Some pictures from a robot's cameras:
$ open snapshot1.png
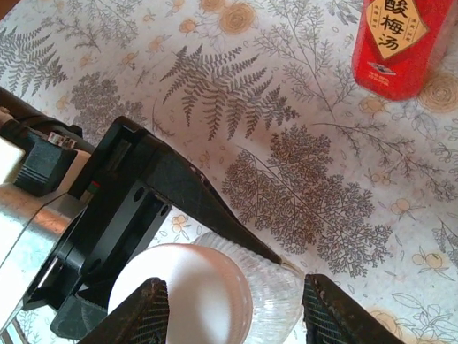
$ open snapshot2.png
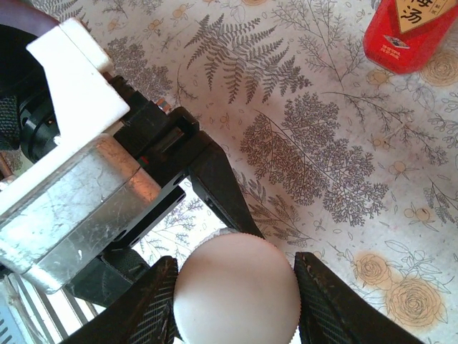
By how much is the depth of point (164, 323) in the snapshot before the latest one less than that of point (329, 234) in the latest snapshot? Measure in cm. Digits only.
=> 18
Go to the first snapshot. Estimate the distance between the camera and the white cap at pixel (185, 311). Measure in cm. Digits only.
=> 10
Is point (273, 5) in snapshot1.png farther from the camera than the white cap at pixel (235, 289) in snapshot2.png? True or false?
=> True
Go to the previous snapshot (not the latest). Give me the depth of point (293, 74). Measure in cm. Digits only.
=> 34
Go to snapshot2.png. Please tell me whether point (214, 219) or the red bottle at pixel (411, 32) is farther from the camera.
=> point (214, 219)
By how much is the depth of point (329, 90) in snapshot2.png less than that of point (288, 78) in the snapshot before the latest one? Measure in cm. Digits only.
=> 5
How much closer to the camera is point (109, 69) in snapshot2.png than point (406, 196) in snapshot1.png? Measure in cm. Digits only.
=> 19
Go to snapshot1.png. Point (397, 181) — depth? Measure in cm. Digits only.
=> 28
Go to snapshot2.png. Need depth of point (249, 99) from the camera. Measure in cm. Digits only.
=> 31
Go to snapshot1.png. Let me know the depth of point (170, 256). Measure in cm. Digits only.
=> 10
